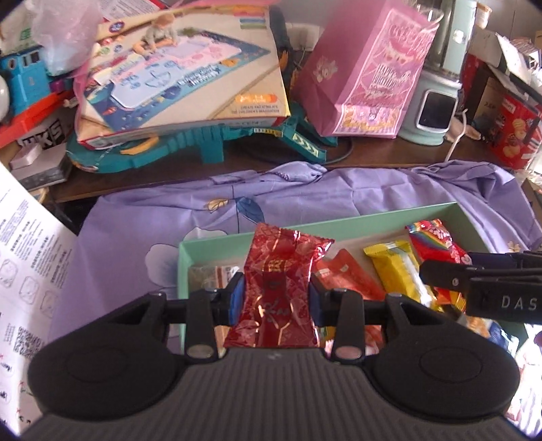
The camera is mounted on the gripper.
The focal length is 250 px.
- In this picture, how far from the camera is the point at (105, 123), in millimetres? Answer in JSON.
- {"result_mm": 277}
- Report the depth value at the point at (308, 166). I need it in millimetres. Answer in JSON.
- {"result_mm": 387}
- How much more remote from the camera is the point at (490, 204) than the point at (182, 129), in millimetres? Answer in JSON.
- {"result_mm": 60}
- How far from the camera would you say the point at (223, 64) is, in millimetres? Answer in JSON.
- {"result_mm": 318}
